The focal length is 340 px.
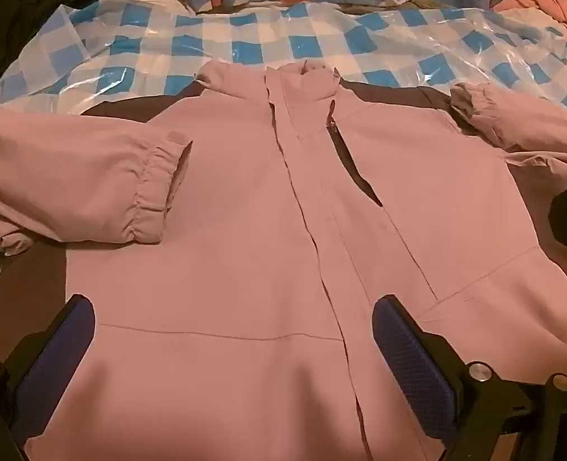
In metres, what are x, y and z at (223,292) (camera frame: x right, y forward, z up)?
(-0.039, 0.224, -0.042)

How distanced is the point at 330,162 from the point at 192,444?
0.915ft

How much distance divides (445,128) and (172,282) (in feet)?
1.144

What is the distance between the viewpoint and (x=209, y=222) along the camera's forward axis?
10.88 inches

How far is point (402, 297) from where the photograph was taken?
0.214 m

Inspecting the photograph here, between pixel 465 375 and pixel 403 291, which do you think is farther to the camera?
pixel 403 291

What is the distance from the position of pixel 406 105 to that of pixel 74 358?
1.477ft

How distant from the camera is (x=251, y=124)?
14.96 inches

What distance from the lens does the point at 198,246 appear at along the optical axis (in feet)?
0.843

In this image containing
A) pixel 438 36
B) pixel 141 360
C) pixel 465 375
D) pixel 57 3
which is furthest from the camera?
pixel 438 36

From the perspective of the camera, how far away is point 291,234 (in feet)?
0.873

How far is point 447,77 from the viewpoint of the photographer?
19.81 inches

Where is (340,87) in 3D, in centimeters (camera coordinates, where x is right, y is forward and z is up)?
(8.2, 43.4, 19.0)

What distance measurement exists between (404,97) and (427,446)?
41.8 centimetres

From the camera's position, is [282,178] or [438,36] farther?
[438,36]

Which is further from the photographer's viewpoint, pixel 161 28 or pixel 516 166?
pixel 161 28

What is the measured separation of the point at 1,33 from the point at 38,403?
2.308 feet

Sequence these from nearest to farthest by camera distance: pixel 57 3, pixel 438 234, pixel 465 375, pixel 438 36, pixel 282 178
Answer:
pixel 465 375 < pixel 438 234 < pixel 282 178 < pixel 57 3 < pixel 438 36

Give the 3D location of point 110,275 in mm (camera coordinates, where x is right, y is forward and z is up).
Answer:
(-126, 229, -36)

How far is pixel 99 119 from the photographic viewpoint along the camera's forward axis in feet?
0.856

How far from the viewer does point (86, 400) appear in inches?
6.22

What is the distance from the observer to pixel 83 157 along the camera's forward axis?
22.8 cm

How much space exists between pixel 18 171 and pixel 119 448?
21.2 centimetres
